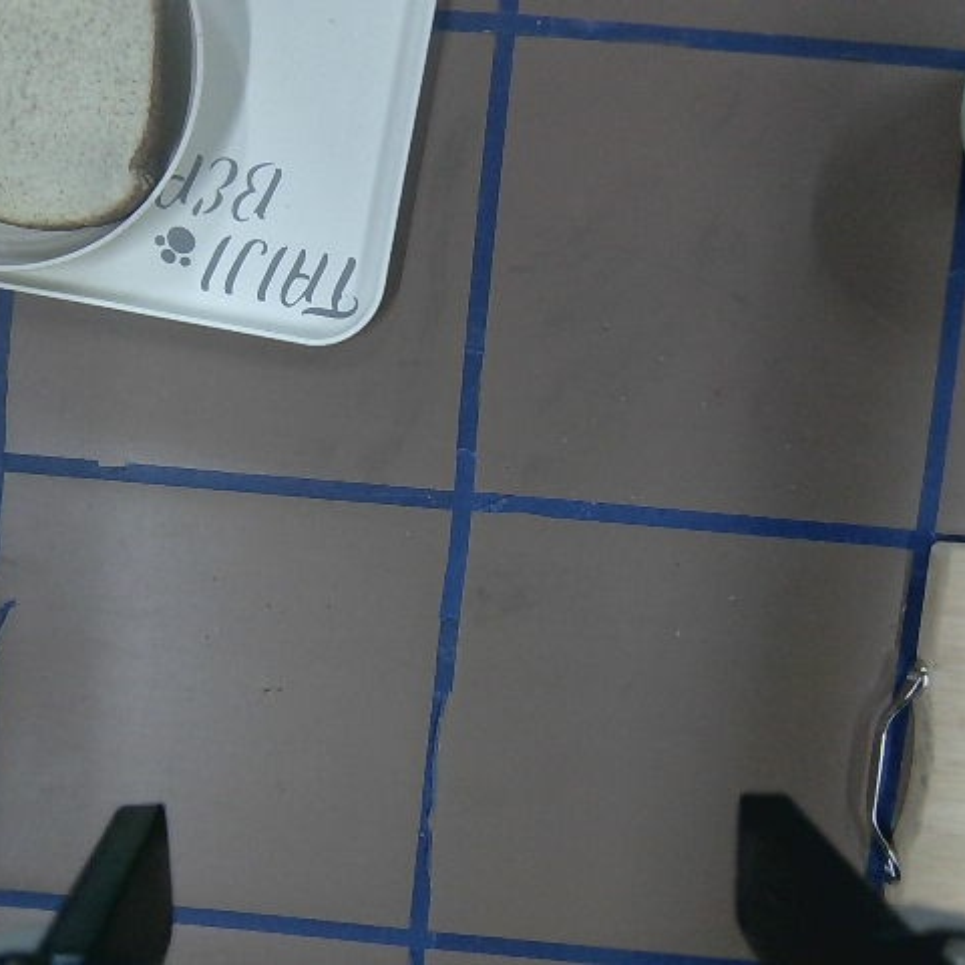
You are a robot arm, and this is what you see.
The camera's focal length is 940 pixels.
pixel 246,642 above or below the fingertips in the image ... above
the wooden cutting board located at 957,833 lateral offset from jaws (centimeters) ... 28.4 to the right
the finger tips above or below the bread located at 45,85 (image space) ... below
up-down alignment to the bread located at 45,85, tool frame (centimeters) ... 21.6 up
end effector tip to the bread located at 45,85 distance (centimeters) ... 42.1
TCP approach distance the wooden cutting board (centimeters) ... 30.1
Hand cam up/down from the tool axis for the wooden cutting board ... down
